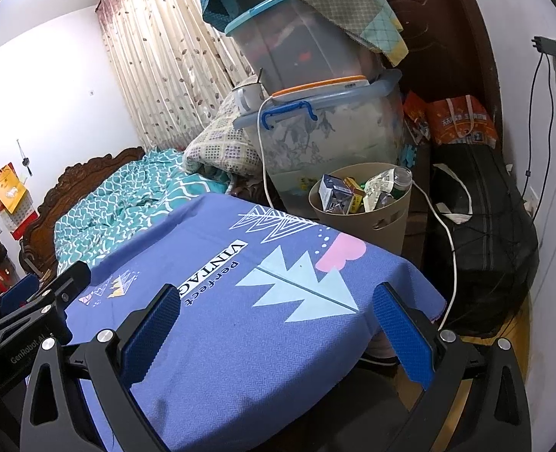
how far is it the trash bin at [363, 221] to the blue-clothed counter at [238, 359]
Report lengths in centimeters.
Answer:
28.9 cm
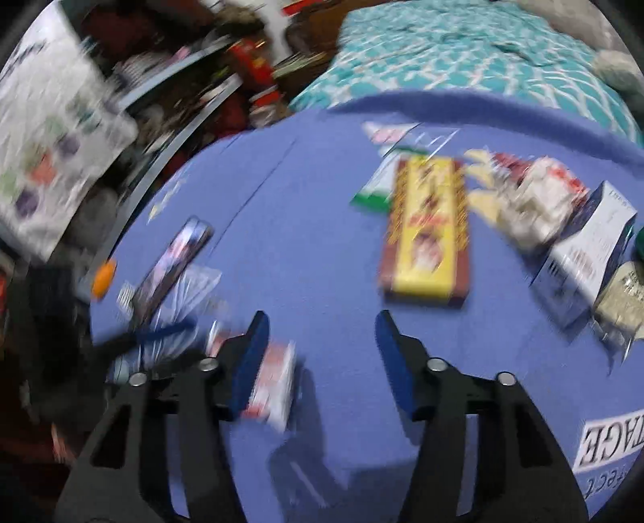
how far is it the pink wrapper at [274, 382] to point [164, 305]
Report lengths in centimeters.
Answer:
21.2 cm
